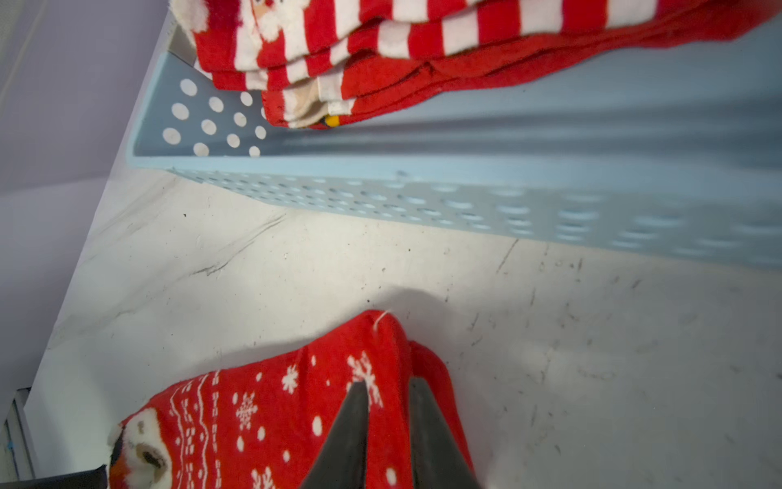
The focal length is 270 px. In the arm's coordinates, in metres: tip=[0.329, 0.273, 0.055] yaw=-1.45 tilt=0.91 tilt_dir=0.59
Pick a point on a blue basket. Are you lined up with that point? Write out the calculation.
Blue basket: at (642, 116)
Where the gripper would land if it went straight down: (407, 388)
Offset right in the picture ≈ 0.095 m
Offset up in the picture ≈ 0.095 m
Picture right, in the arm's axes = (cos(yaw), sin(yaw)) = (cos(-1.45), sin(-1.45)) = (0.121, -0.993)
Picture up, in the arm's axes = (-sin(yaw), cos(yaw)) = (0.993, 0.121)
Move = offset right * picture right + offset up * picture up = 0.095 * (0.121, -0.993) + 0.095 * (0.993, 0.121) = (0.106, -0.083) m
Goal = tip + move = (0.329, 0.273) + (0.106, -0.083) = (0.435, 0.190) m
Length of the move = sqrt(0.106^2 + (-0.083)^2) = 0.135 m
Lined up (within 0.02 m)? 0.135 >= 0.02, so no
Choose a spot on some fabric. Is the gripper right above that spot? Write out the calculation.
Fabric: at (234, 428)
Where the gripper would land if it went straight down: (407, 388)
Offset right in the picture ≈ -0.115 m
Offset up in the picture ≈ -0.030 m
Picture right, in the arm's axes = (cos(yaw), sin(yaw)) = (cos(-1.45), sin(-1.45)) = (0.121, -0.993)
Picture up, in the arm's axes = (-sin(yaw), cos(yaw)) = (0.993, 0.121)
Move = offset right * picture right + offset up * picture up = -0.115 * (0.121, -0.993) + (-0.030) * (0.993, 0.121) = (-0.044, 0.111) m
Goal = tip + move = (0.329, 0.273) + (-0.044, 0.111) = (0.285, 0.384) m
Length of the move = sqrt((-0.044)^2 + 0.111^2) = 0.119 m
Lined up (within 0.02 m)? 0.119 >= 0.02, so no
